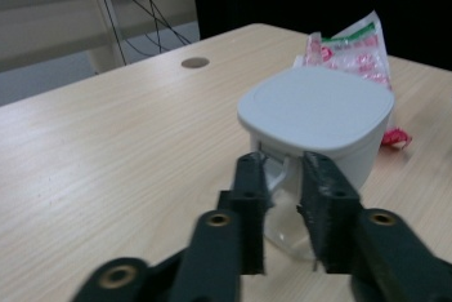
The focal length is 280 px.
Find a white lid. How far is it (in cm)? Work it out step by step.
Pixel: (316, 107)
Edge pixels: (238, 110), (390, 110)
Size in the image = 390 - 238 = 152 px
Physical size ≈ 8.1 cm
Distance = focal length × physical size / size in the image = 280 × 8.1 / 152 = 14.9 cm
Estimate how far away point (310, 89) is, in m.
0.17
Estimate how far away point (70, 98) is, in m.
0.39
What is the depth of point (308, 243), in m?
0.22
